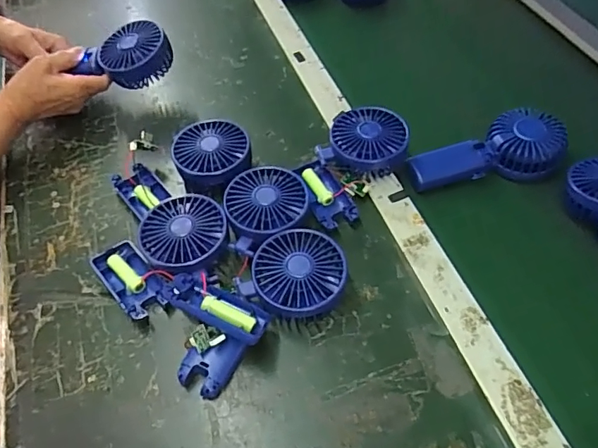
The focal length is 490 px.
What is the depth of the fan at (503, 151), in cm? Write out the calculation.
Edge pixels: (407, 160), (568, 144)
Physical size ≈ 18.8 cm
Size in pixels = √((568 - 407)² + (160 - 144)²) = 162 px
Depth = focal length × physical size / size in pixels = 490 × 18.8 / 162 = 56.9 cm
